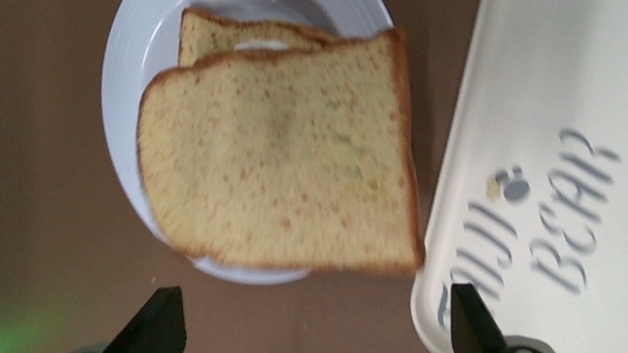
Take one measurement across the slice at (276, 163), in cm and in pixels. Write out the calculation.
True size ≈ 11.3 cm
Edges: (267, 52), (286, 267)
Apparent size = √((286 − 267)² + (267 − 52)²) = 216 px
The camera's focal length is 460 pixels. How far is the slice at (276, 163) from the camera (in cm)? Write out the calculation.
Distance = focal length × true size / apparent size = 460 × 11.3 / 216 = 24.1 cm
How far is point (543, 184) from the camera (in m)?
0.241
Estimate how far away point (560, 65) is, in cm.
23.3
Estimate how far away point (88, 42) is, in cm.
35.7
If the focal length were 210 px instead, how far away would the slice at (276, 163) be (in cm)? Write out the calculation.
Distance = focal length × true size / apparent size = 210 × 11.3 / 216 = 11.0 cm
